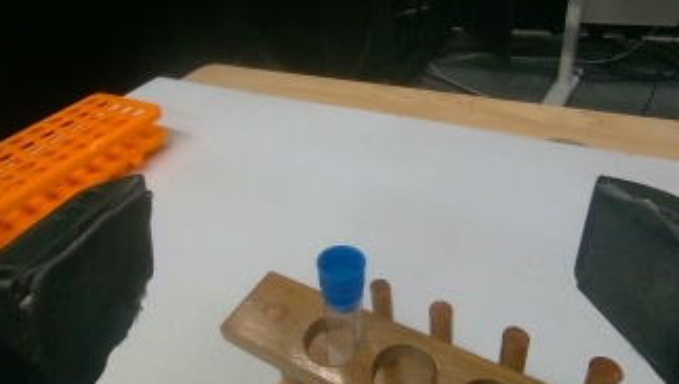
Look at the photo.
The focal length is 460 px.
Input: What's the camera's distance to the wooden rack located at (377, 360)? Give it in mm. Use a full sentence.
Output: In camera coordinates, the wooden rack located at (377, 360) has a depth of 168 mm.
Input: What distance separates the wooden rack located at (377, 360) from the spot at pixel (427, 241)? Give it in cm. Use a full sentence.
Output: From the wooden rack located at (377, 360) to the spot at pixel (427, 241) it is 16.6 cm.
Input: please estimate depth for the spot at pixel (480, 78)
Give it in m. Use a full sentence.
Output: Relative to the camera, the spot at pixel (480, 78) sits at a depth of 1.806 m.
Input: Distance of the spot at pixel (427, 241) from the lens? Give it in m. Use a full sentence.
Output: The spot at pixel (427, 241) appears at a camera distance of 0.325 m.
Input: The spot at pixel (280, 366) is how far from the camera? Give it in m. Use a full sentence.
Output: Looking through the camera, the spot at pixel (280, 366) is about 0.176 m away.
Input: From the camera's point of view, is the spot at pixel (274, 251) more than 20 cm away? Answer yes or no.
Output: yes
